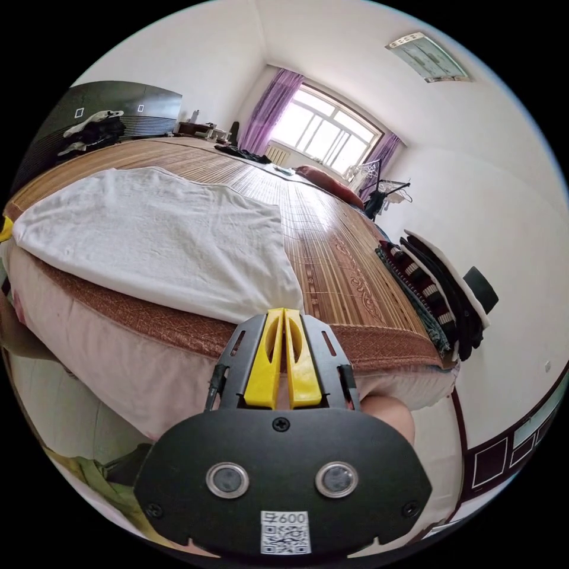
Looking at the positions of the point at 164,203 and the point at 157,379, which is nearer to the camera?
the point at 157,379

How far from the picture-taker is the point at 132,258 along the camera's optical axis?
0.522 feet

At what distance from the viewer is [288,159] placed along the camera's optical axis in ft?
10.760

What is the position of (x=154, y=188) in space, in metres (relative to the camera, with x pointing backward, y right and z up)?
(-0.270, -0.288, 0.235)

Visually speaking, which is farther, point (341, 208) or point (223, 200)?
point (341, 208)

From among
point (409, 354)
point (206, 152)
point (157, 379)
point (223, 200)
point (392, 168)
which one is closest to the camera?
point (157, 379)

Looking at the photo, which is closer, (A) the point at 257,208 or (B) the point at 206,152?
(A) the point at 257,208

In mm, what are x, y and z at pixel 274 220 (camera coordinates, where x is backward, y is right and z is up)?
(-375, -17, 167)

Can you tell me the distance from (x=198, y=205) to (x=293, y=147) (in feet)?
14.175

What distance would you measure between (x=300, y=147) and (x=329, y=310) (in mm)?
4592

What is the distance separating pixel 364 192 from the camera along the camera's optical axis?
2952 mm

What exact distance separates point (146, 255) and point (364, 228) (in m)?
0.977

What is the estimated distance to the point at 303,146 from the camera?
10.339ft

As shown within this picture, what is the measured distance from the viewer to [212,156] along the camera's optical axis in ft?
2.285

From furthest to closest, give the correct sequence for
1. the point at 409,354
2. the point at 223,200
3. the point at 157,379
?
the point at 223,200
the point at 409,354
the point at 157,379

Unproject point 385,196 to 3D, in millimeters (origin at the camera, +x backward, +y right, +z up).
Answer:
(-2328, 1824, 1669)

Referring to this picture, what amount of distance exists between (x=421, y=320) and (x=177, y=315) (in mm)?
592

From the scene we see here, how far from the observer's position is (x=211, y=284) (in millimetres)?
190

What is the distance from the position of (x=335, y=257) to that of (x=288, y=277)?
6.92 inches

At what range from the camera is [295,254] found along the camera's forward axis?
34.7 cm

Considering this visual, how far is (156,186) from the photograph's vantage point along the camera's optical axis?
27.5 centimetres

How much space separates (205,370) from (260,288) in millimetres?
120

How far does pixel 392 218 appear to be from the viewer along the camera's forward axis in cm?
278.7
